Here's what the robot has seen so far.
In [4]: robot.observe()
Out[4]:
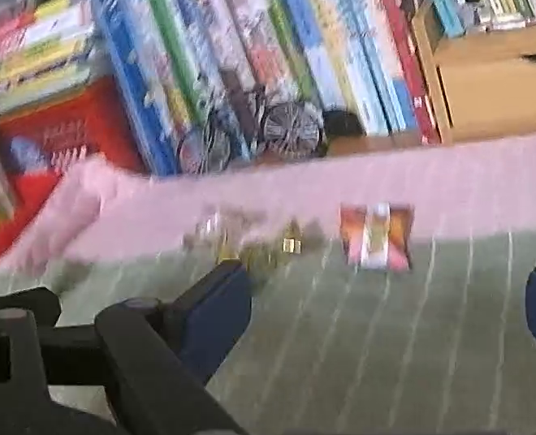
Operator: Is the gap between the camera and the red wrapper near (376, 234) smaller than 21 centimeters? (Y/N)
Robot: N
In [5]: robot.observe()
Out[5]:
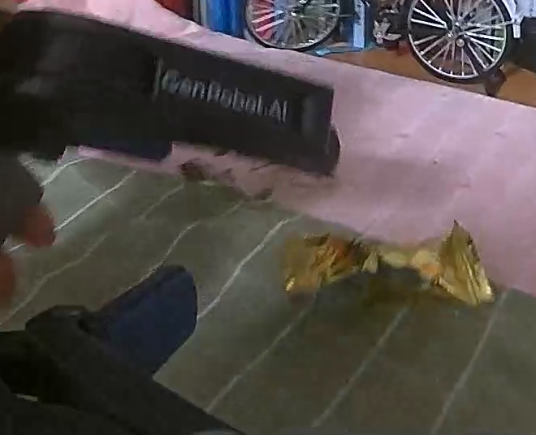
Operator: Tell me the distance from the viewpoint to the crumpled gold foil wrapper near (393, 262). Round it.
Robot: 20 centimeters
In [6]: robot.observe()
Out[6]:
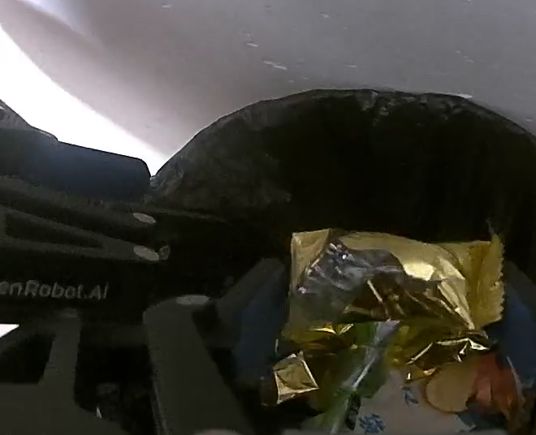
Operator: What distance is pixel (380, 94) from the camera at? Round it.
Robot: 29 centimeters
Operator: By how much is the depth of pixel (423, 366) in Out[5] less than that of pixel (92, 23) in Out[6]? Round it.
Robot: 20 centimeters
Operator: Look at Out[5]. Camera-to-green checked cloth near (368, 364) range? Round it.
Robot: 19 centimeters
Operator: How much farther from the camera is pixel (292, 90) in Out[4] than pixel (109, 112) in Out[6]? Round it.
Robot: 9 centimeters
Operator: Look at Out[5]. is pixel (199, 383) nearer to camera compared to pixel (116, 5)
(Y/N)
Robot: Y
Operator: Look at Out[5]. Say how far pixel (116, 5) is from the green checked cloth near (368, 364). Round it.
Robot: 33 centimeters
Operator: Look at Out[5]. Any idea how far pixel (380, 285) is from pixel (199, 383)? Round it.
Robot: 7 centimeters
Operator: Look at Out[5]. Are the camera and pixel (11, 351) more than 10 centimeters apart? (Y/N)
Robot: N
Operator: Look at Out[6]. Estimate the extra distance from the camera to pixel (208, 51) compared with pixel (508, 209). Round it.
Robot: 5 centimeters
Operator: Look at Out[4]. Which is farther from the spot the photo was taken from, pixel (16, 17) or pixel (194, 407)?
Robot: pixel (16, 17)
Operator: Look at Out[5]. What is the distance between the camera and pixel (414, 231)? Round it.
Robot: 23 centimeters
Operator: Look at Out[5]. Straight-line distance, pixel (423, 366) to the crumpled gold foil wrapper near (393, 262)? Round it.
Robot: 4 centimeters
